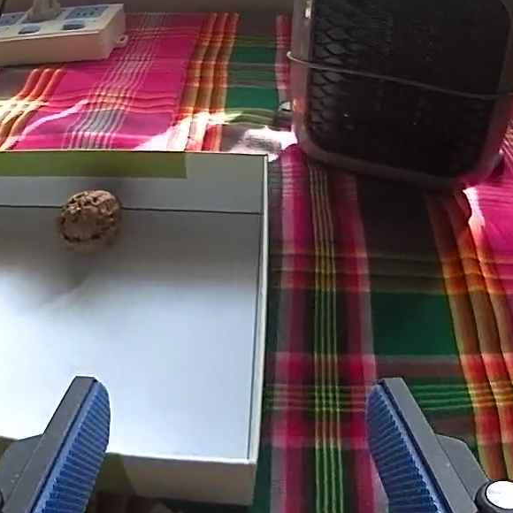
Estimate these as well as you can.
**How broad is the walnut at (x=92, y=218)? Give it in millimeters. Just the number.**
28

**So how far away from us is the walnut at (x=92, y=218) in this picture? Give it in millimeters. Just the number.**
228

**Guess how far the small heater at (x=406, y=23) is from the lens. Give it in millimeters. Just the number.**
225

